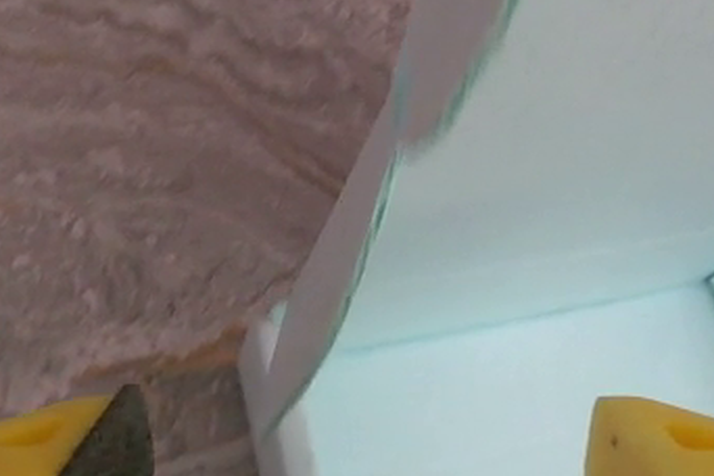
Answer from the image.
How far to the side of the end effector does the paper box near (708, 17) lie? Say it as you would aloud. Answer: right: six centimetres
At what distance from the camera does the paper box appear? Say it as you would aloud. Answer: fourteen centimetres
